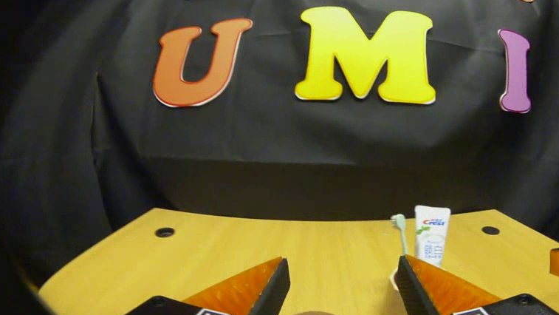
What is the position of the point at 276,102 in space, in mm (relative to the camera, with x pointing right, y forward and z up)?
(-12, 540, 146)

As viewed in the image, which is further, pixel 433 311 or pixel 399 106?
pixel 399 106

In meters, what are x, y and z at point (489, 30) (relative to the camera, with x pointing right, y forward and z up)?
(0.565, 0.372, 0.448)

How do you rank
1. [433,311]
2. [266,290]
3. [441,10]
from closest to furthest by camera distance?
[433,311] < [266,290] < [441,10]

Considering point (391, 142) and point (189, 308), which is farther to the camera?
point (391, 142)

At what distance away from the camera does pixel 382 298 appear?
0.838 feet

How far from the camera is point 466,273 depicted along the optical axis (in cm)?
25.3

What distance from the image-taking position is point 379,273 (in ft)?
1.04

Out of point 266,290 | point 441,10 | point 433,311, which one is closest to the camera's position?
point 433,311

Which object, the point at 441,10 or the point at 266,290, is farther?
the point at 441,10

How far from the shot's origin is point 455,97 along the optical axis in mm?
438

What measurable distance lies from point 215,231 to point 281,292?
0.42m

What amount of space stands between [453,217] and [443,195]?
0.249 ft

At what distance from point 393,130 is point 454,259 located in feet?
1.16

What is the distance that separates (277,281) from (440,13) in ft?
2.46

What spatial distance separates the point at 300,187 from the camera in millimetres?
554

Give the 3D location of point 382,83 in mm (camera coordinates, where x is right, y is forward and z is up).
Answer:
(231, 486, 201)

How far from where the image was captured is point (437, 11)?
0.42 metres

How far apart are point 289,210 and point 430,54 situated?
578mm

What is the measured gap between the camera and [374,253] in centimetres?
37.9

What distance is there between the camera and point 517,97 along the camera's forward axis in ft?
1.24

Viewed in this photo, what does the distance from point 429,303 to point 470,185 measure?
2.003 ft

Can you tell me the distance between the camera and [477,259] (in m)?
0.28
